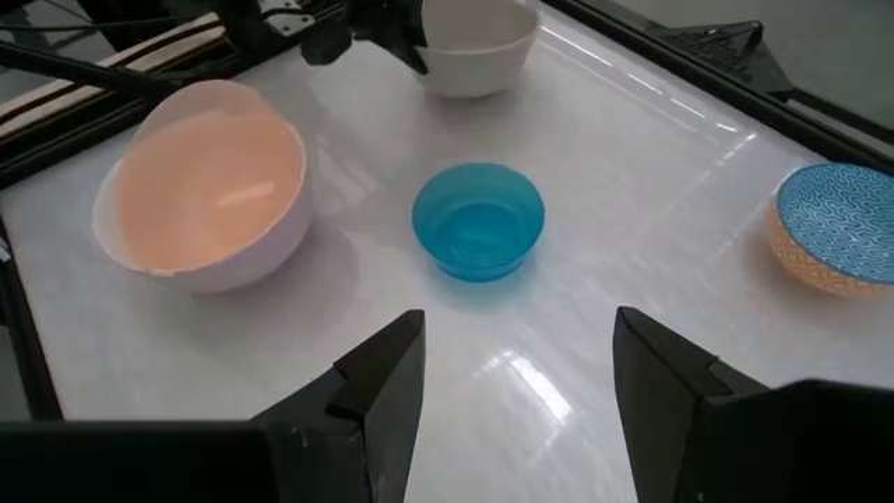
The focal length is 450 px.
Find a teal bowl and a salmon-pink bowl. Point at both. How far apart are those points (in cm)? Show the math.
Teal bowl: pixel (478, 221), depth: about 46.8 cm
Salmon-pink bowl: pixel (207, 183), depth: about 45.2 cm
Difference in the image plane: about 27.6 cm
Depth difference = 46.8 - 45.2 = 1.6 cm
Distance = sqrt(difference in the image plane^2 + depth difference^2) = sqrt(27.6^2 + 1.6^2) = 27.6 cm
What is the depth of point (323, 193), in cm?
51.4
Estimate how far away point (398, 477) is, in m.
0.079
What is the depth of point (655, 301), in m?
0.413
